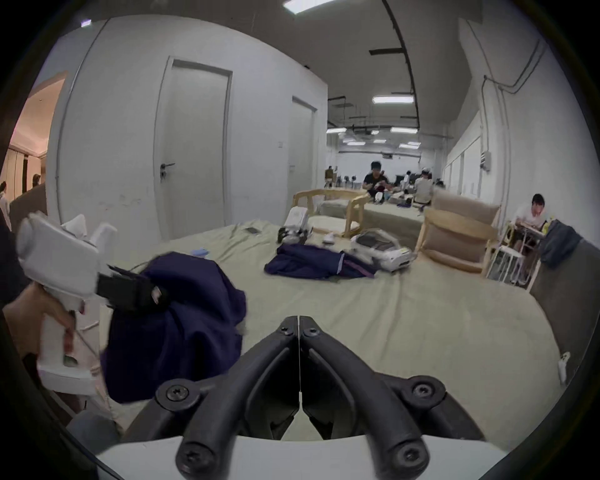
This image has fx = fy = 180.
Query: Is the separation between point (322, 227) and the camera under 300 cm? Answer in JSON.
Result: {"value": true}
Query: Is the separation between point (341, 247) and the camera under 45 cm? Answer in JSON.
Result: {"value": false}
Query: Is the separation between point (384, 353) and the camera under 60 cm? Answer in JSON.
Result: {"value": true}
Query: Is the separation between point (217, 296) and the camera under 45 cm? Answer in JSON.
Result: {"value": true}
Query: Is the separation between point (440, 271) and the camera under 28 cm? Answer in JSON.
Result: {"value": false}
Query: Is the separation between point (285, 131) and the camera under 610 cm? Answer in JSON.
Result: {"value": true}
